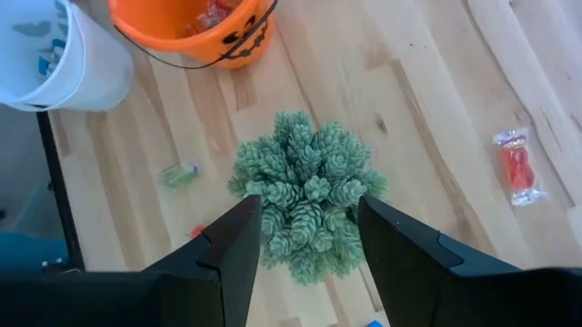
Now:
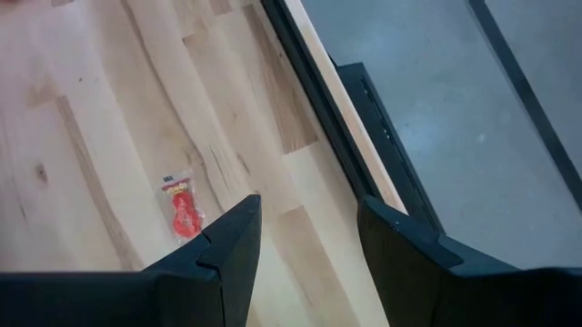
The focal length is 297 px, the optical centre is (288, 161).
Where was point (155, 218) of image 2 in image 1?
[484, 170]
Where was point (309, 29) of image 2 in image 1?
out of view
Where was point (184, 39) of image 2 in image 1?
[511, 2]
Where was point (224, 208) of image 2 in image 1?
[555, 167]
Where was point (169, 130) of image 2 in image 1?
[497, 91]
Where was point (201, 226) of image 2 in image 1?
[531, 181]
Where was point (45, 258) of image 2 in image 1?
[386, 196]
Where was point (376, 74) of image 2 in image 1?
hidden
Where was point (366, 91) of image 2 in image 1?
out of view
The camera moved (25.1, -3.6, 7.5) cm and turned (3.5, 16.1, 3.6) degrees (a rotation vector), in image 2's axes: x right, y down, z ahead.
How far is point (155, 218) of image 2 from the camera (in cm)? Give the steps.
Match in image 1: (484, 170)
Lens distortion: small
With the camera's turn undone = (484, 170) rotated by (-3.5, -16.1, -3.6) degrees = (382, 178)
Disparity in x = 382 - 155 = 227 px
Pixels from centre = 382 - 288 = 94 px
Depth = (focal length * move right - pixels from centre * move ahead) / disparity = (297 * 25.1 - 94 * 7.5) / 227 = (7454.7 - 705) / 227 = 6749.7 / 227 = 29.7 cm
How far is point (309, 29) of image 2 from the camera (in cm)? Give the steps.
Match in image 1: out of view, so can't triangulate
Estimated depth ≈ 32.3 cm
